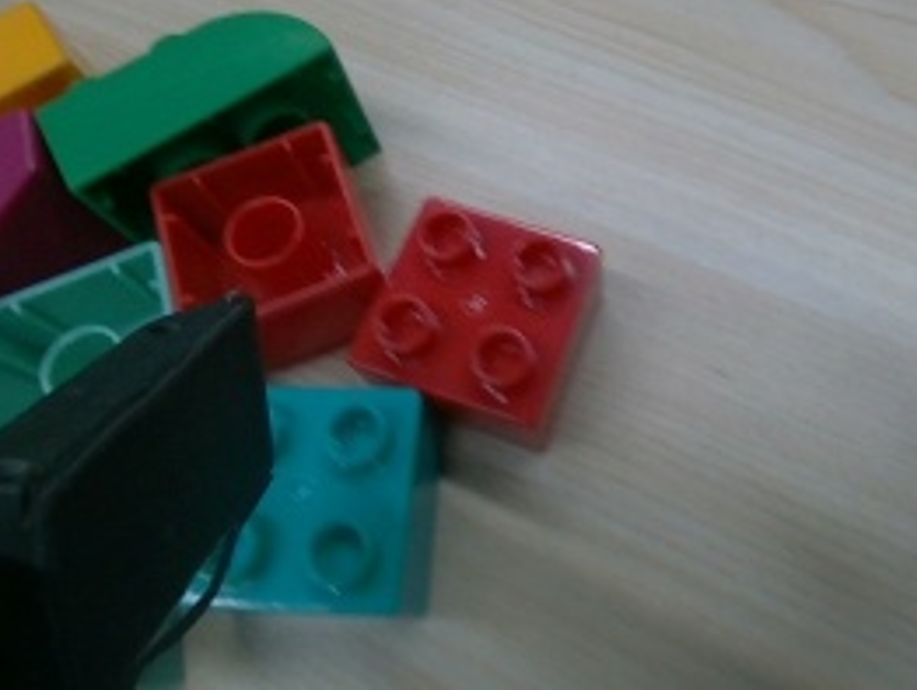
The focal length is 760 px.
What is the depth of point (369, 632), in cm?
11.8
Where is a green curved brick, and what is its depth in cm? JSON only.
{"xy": [236, 82], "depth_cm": 12.8}
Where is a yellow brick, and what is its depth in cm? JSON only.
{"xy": [1, 68], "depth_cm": 13.2}
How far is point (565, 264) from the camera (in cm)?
11.8
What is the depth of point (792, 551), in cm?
12.0
